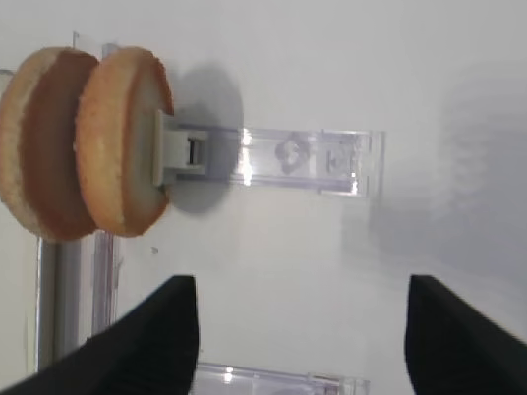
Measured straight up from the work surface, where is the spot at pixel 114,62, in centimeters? Its height is 8.2 centimeters.
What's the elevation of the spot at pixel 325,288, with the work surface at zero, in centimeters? Its height is 0.0 centimeters.
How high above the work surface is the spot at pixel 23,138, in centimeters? It's 10.1 centimeters up.
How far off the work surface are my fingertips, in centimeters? The drop is 16.6 centimeters.
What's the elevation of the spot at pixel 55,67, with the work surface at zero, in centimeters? Its height is 8.4 centimeters.
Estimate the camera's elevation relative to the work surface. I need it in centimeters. It's 28.5 centimeters up.
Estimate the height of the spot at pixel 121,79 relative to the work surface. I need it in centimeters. It's 8.7 centimeters up.
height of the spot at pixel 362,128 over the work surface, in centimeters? Its height is 0.0 centimeters.
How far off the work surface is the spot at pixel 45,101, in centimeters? It's 9.0 centimeters up.
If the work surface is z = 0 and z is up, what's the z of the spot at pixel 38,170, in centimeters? Its height is 9.5 centimeters.
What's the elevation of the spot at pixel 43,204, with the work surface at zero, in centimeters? Its height is 9.0 centimeters.
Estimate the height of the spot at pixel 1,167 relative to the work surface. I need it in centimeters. It's 10.2 centimeters up.
